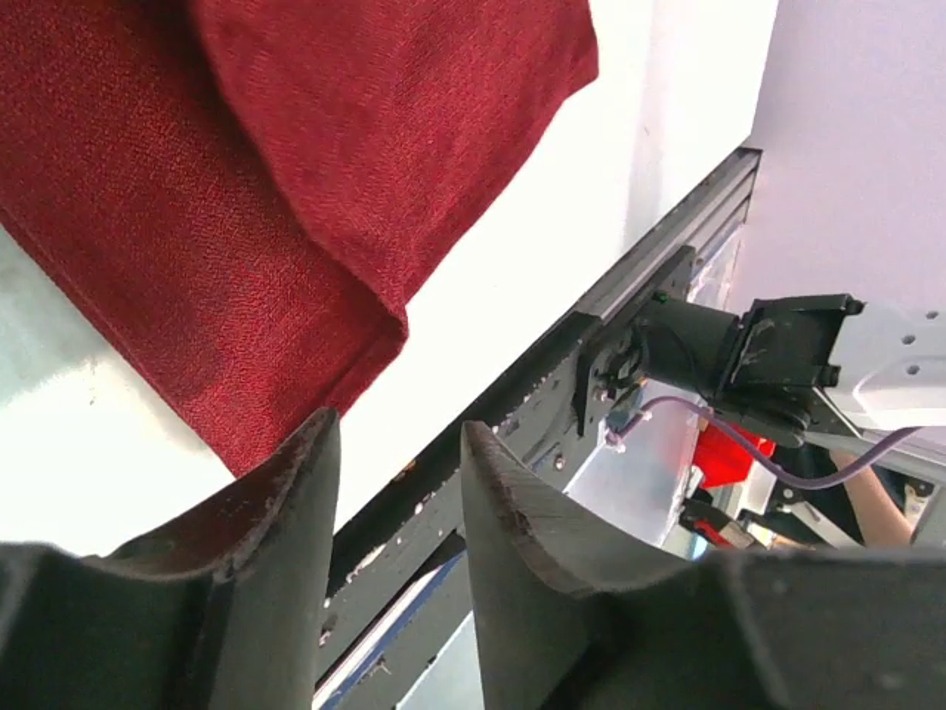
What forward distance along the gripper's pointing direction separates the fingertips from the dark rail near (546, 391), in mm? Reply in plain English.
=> Depth-wise, along the approach, the dark rail near (546, 391) lies in front of the fingers by 148 mm.
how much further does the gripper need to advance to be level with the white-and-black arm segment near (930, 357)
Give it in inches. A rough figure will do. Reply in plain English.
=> The white-and-black arm segment near (930, 357) lies ahead of the gripper tips, along the gripper axis, by 5 in.
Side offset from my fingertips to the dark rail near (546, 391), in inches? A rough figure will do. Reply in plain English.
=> Lining my fingers up with the dark rail near (546, 391) takes a sideways move of 3 in to the right.
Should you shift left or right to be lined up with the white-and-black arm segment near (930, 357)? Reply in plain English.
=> The white-and-black arm segment near (930, 357) is positioned to the gripper's right.
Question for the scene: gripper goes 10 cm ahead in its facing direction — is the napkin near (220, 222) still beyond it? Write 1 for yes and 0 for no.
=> 0
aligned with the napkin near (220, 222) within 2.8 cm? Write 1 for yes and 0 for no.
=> 0
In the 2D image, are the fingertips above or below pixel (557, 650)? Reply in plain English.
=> In the 2D image, the fingertips are above pixel (557, 650).
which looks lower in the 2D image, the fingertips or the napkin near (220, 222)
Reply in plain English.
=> In the 2D image, the fingertips appear lower than the napkin near (220, 222).
